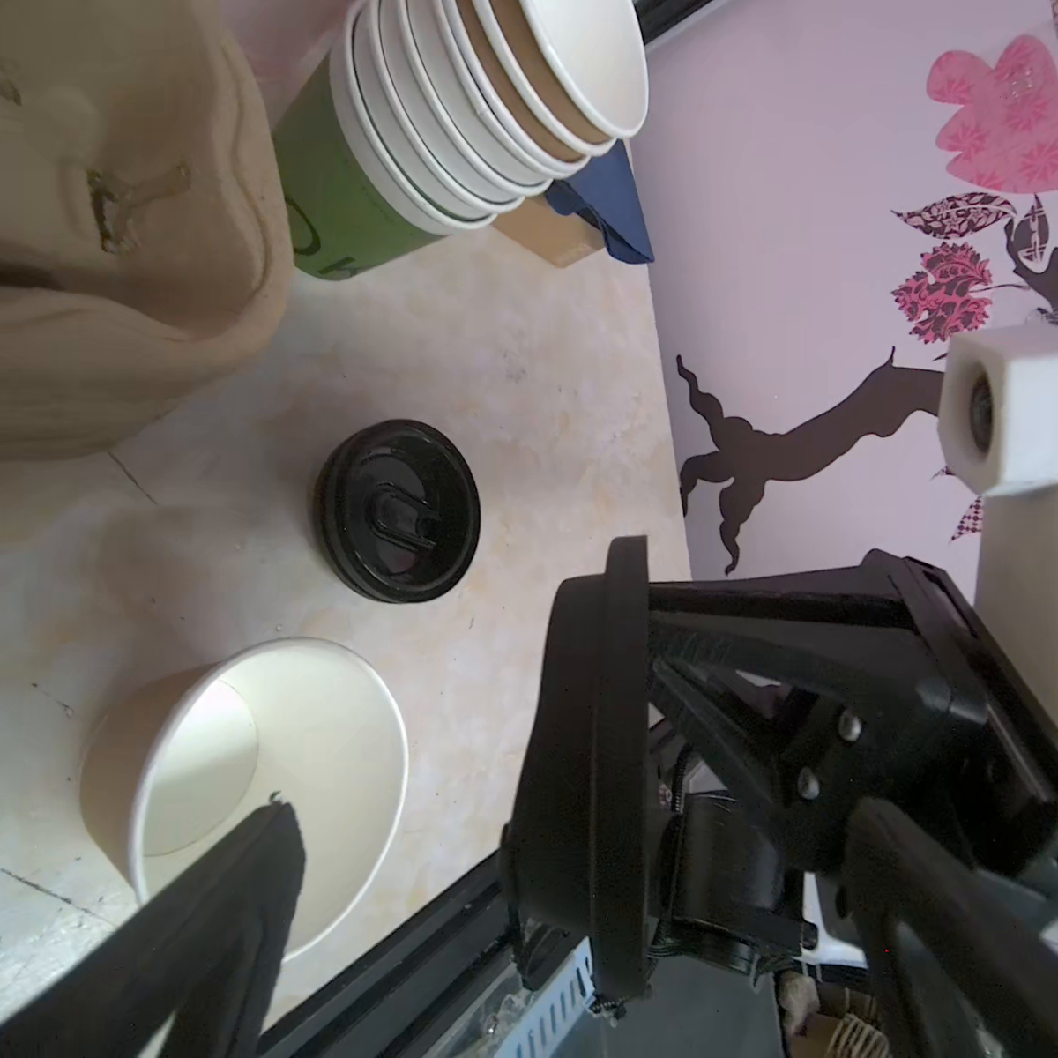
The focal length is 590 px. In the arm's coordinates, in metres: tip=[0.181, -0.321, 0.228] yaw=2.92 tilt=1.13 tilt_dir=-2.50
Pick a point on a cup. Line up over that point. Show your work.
Cup: pixel (262, 770)
Spot straight below the gripper: (92, 764)
Offset right in the image ~ 0.062 m
Offset up in the image ~ -0.007 m
Image right, in the arm's axes = (cos(yaw), sin(yaw)) = (cos(2.92), sin(2.92)) = (-0.976, 0.220)
Image up, in the arm's axes = (-sin(yaw), cos(yaw)) = (-0.220, -0.976)
Move = offset right * image right + offset up * image up = 0.062 * (-0.976, 0.220) + (-0.007) * (-0.220, -0.976) = (-0.059, 0.020) m
Target = tip + move = (0.181, -0.321) + (-0.059, 0.020) = (0.122, -0.301) m
Distance to move = sqrt((-0.059)**2 + 0.020**2) = 0.062 m
Already lined up (within 0.02 m)? 0.062 >= 0.02, so no
